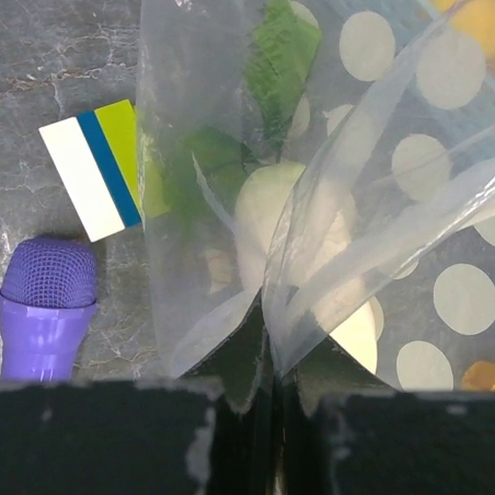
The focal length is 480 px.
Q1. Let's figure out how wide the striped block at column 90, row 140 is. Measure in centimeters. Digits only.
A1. 3.9

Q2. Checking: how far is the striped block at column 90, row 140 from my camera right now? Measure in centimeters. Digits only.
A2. 24.9

